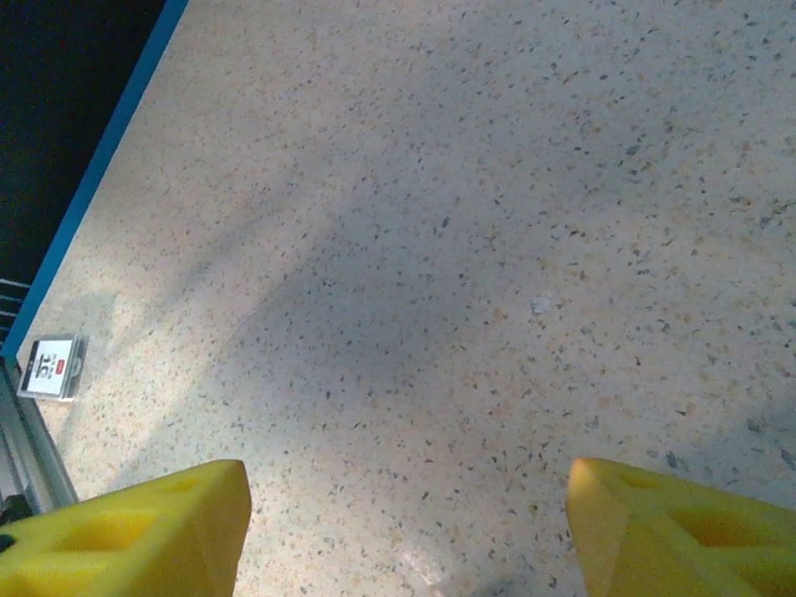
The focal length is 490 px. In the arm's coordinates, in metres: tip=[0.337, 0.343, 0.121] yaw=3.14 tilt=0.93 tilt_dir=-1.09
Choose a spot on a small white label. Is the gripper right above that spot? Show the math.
Small white label: at (52, 365)
Spot straight below the gripper: (562, 476)
Error right in the image ≈ -0.416 m
Error up in the image ≈ 0.089 m
Image right, in the arm's axes = (cos(yaw), sin(yaw)) = (cos(3.14), sin(3.14)) = (-1.000, 0.002)
Image up, in the arm's axes = (-sin(yaw), cos(yaw)) = (-0.002, -1.000)
Move = error right × image right + error up × image up = -0.416 × (-1.000, 0.002) + 0.089 × (-0.002, -1.000) = (0.416, -0.090) m
New position = tip + move = (0.337, 0.343) + (0.416, -0.090) = (0.753, 0.253) m
Length of the move = √(0.416² + (-0.090)²) = 0.426 m
Lined up (within 0.02 m)? 0.426 ≥ 0.02, so no
